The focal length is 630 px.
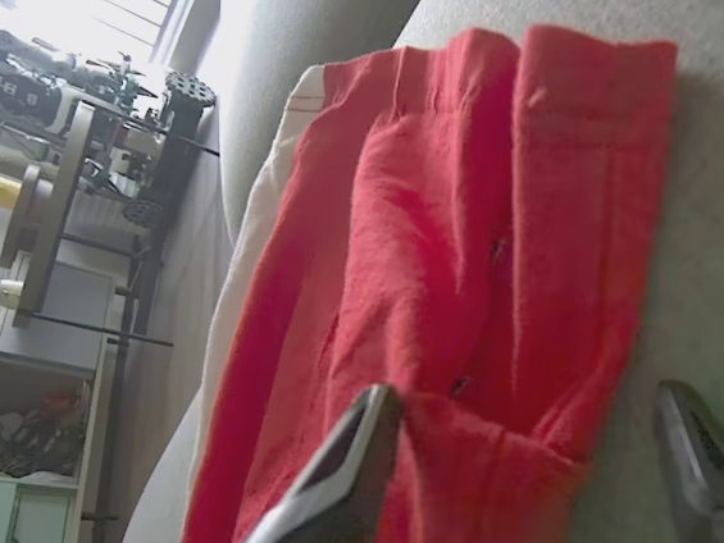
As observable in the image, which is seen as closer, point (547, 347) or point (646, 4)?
point (547, 347)

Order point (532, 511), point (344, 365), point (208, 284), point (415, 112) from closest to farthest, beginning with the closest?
point (532, 511) → point (344, 365) → point (415, 112) → point (208, 284)

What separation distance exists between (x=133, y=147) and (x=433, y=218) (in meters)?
2.83

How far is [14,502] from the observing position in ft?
6.71

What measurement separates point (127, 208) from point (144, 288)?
33.4 cm

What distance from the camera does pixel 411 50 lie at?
19.4 cm

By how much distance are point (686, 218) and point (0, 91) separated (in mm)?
2794

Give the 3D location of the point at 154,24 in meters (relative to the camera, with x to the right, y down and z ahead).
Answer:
(-0.962, -1.179, 3.358)

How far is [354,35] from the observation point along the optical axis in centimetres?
46.5

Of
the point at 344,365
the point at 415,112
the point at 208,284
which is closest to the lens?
the point at 344,365

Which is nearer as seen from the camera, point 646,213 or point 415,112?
point 646,213

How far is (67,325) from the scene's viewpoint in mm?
2488

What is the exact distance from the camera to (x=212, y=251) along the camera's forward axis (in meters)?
2.14

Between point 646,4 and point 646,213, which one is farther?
point 646,4

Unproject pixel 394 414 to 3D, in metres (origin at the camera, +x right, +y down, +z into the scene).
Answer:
(0.005, 0.023, 0.105)

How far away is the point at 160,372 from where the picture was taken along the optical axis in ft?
7.55

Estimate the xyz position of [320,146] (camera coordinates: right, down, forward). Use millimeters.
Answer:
(-12, -40, 214)

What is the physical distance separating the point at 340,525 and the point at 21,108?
2.79 meters

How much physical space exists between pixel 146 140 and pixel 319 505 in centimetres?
286.1

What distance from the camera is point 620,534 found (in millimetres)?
101

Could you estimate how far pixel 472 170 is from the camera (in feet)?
0.41

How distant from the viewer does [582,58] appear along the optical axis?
10.6 cm
